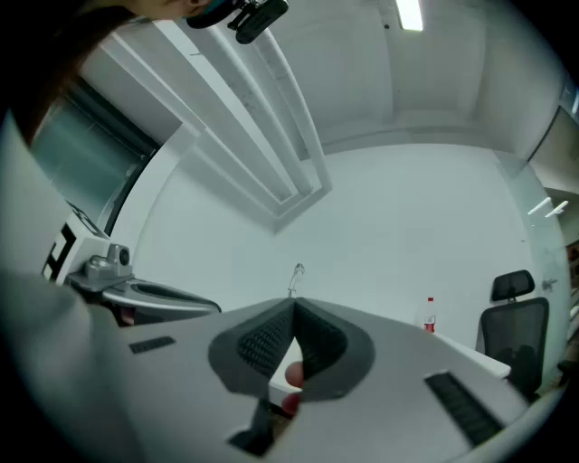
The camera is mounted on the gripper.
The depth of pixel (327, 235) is 103 centimetres.
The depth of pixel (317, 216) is 114 centimetres.
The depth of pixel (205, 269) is 65 centimetres.
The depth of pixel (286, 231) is 121 centimetres.
